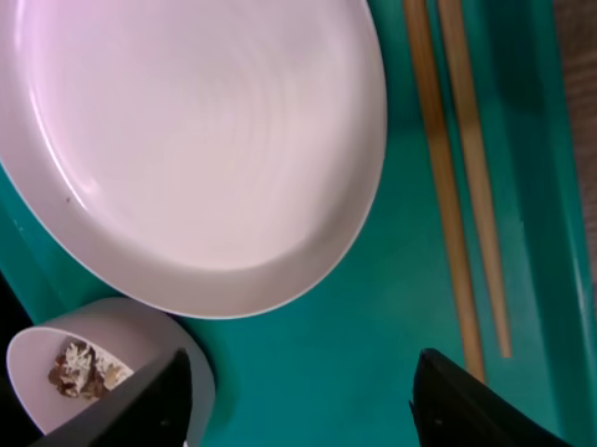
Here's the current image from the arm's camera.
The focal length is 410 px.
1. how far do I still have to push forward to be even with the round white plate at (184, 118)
Only counting the approach direction, the round white plate at (184, 118) is forward of the fingertip plane by 101 millimeters.
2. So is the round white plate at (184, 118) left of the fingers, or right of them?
Relative to my fingers, the round white plate at (184, 118) is on my left.
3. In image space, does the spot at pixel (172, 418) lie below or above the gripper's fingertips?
In the image, the spot at pixel (172, 418) is below the gripper's fingertips.
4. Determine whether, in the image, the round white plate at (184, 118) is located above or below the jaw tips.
In the image, the round white plate at (184, 118) is above the jaw tips.
